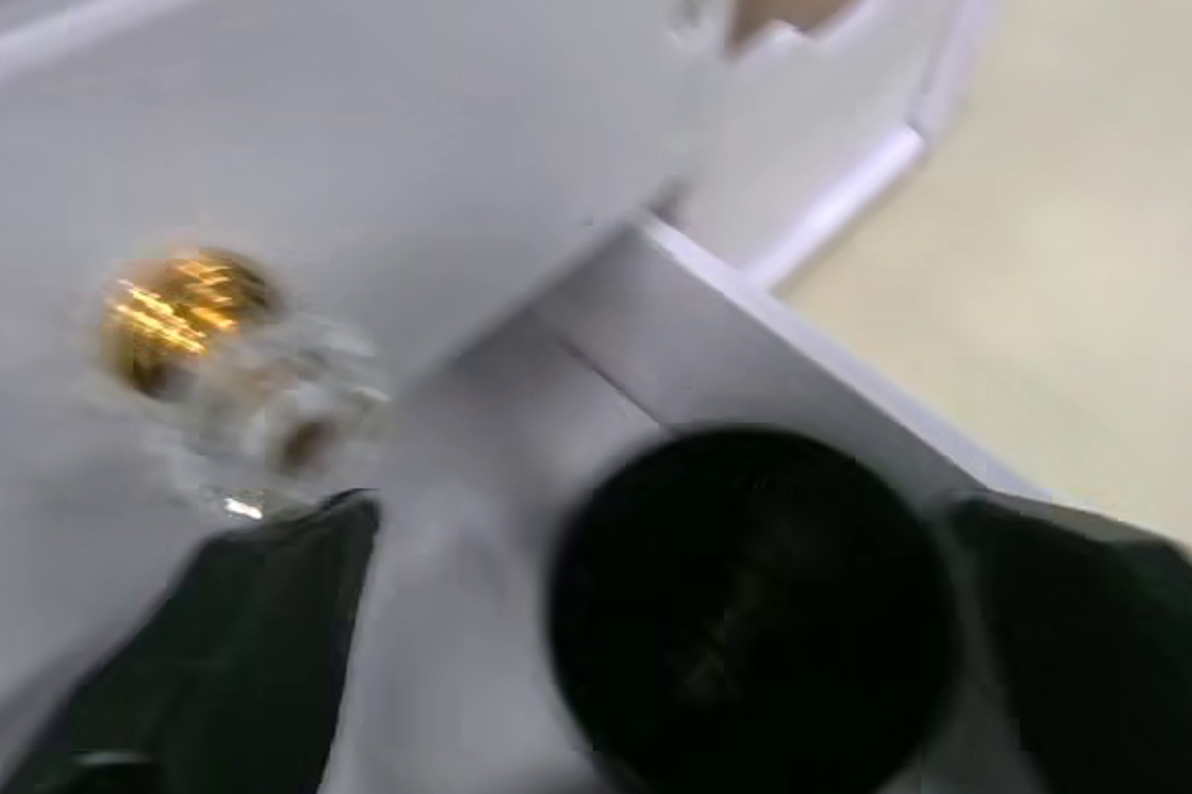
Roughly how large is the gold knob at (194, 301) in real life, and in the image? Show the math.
Real size ≈ 1.5 cm
Edge pixels: (111, 366), (246, 261)
Size in pixels = √((246 − 111)² + (366 − 261)²) = 171 px
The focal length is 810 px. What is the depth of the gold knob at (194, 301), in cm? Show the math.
Distance = focal length × real size / size in pixels = 810 × 1.5 / 171 = 7.1 cm
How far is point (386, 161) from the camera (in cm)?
7.9
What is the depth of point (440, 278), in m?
0.095
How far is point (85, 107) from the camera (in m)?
0.058
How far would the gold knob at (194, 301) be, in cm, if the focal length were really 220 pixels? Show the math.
Distance = focal length × real size / size in pixels = 220 × 1.5 / 171 = 1.9 cm
